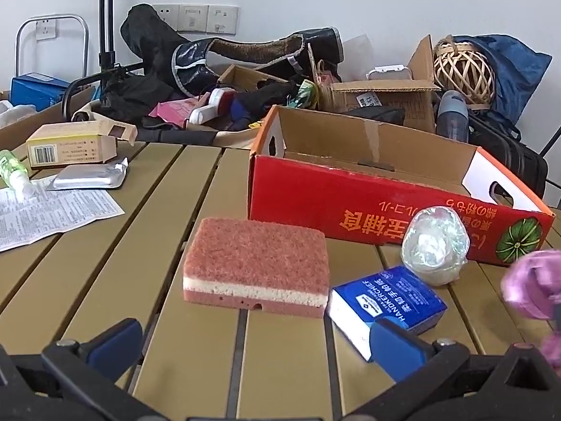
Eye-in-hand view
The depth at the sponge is 24.0 centimetres.
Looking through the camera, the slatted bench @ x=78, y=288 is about 24.7 centimetres away.
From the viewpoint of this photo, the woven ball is 78.7 centimetres away.
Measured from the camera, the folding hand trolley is 65.2 centimetres away.
